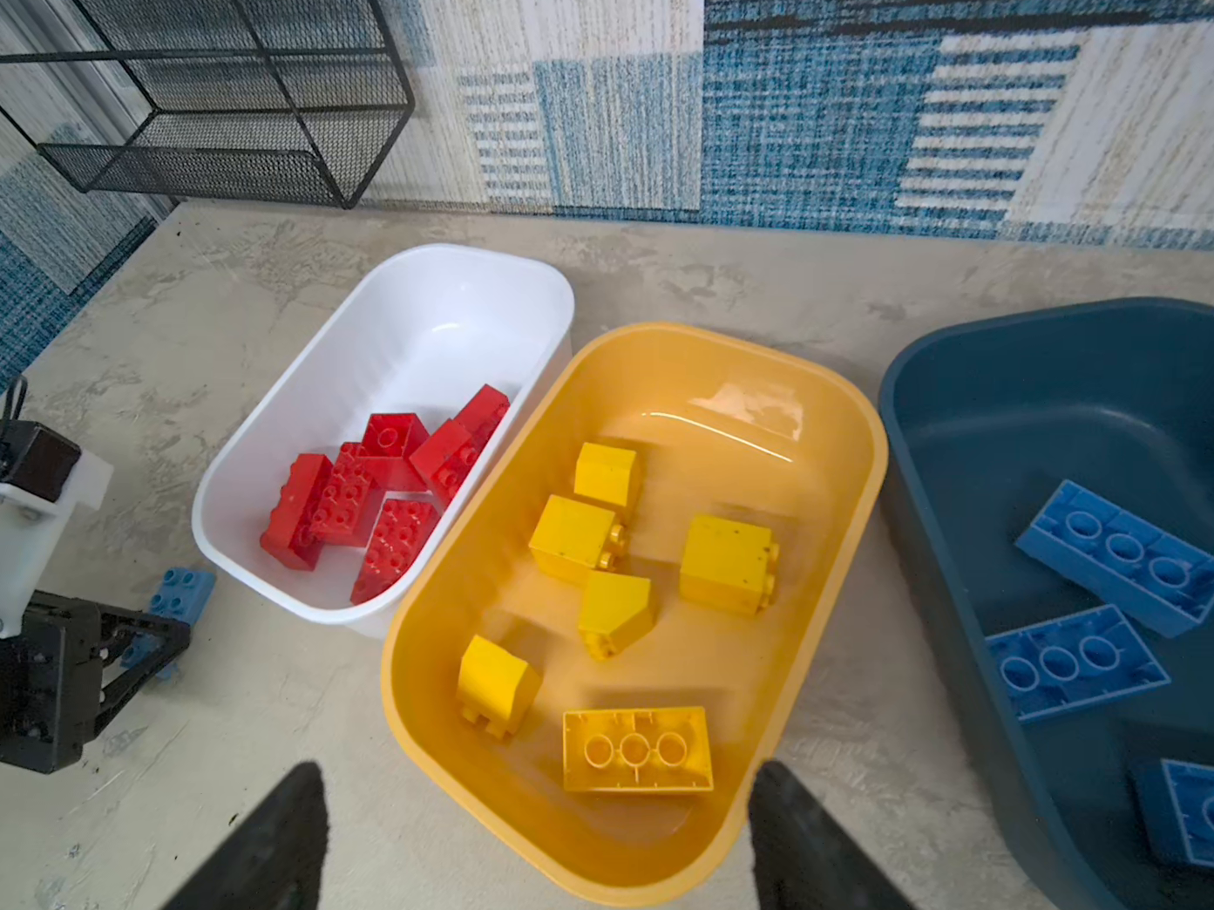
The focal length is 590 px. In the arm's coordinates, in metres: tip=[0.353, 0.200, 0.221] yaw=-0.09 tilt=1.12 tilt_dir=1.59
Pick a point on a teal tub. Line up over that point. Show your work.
Teal tub: pixel (1160, 384)
Going straight down, the gripper lands at: (619, 879)
Offset right in the picture ≈ 0.281 m
Offset up in the picture ≈ 0.186 m
Picture right, in the arm's axes = (cos(yaw), sin(yaw)) = (cos(-0.09), sin(-0.09)) = (0.996, -0.090)
Picture up, in the arm's axes = (-sin(yaw), cos(yaw)) = (0.090, 0.996)
Move = offset right * picture right + offset up * picture up = 0.281 * (0.996, -0.090) + 0.186 * (0.090, 0.996) = (0.297, 0.160) m
Goal = tip + move = (0.353, 0.200) + (0.297, 0.160) = (0.650, 0.360) m
Length of the move = sqrt(0.297^2 + 0.160^2) = 0.337 m
Lined up to begin with (within 0.02 m)? 0.337 >= 0.02, so no
